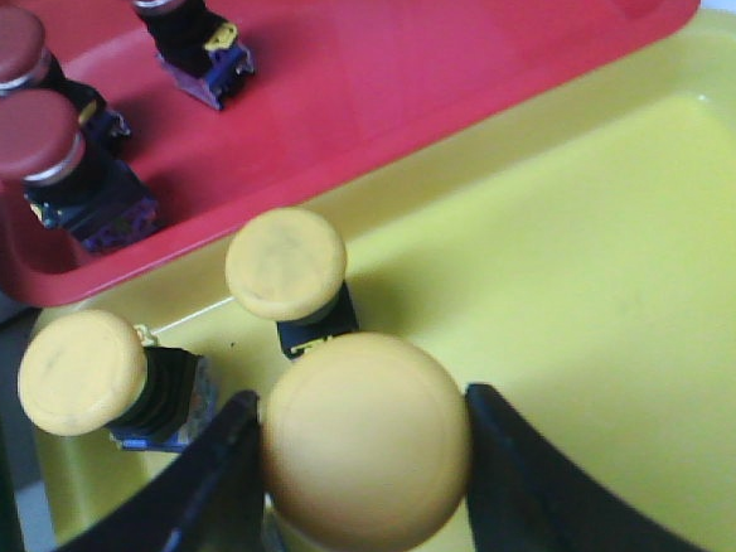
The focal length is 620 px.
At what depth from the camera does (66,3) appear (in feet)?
1.165

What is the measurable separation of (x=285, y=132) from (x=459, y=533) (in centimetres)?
19.2

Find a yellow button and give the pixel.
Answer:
(366, 442)

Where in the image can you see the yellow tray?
(615,270)

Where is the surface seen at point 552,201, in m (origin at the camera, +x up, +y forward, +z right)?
(0.033, 0.271, 0.080)

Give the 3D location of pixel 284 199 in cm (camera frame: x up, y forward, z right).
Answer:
(3.1, 25.1, -3.4)

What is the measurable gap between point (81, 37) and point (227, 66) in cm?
11.1

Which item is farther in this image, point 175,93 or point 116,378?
point 175,93

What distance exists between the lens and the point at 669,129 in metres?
0.277

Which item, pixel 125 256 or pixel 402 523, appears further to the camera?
pixel 125 256

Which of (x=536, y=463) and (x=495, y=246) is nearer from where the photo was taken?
(x=536, y=463)

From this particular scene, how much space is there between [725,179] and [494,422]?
0.222 meters

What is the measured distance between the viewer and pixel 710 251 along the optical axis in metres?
0.253

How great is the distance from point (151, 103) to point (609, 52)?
0.218 meters

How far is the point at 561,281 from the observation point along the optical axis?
257 mm

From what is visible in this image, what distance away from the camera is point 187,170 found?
0.297 m

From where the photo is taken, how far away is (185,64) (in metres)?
0.285

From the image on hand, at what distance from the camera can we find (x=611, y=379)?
23.9 centimetres

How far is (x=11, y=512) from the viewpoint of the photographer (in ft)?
0.623
